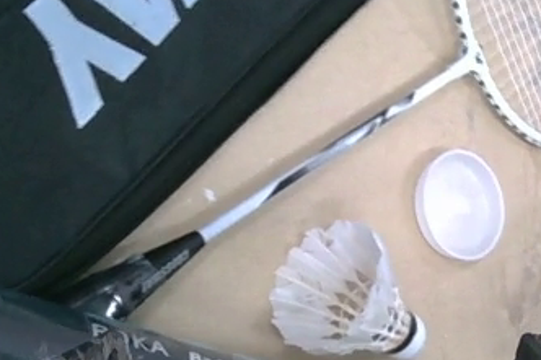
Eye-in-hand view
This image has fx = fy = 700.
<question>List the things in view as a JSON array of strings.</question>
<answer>["badminton racket", "shuttlecock", "round white lid", "black bag with white lettering", "dark object with light lettering"]</answer>
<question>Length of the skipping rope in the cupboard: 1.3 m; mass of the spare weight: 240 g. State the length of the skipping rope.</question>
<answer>The skipping rope is 1.3 m long.</answer>
<question>Which has the larger depth value, the round white lid located at (x=458, y=204) or the white shuttlecock located at (x=344, y=294)?</question>
<answer>The round white lid</answer>
<question>From this photo, how wide is the white shuttlecock located at (x=344, y=294)?</question>
<answer>6.3 centimetres</answer>
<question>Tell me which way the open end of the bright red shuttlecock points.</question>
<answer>It's white, not red; up and left.</answer>
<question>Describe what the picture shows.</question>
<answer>A badminton racket, a feathered shuttlecock and a round white lid lie on a tan surface beside a black bag with large white lettering.</answer>
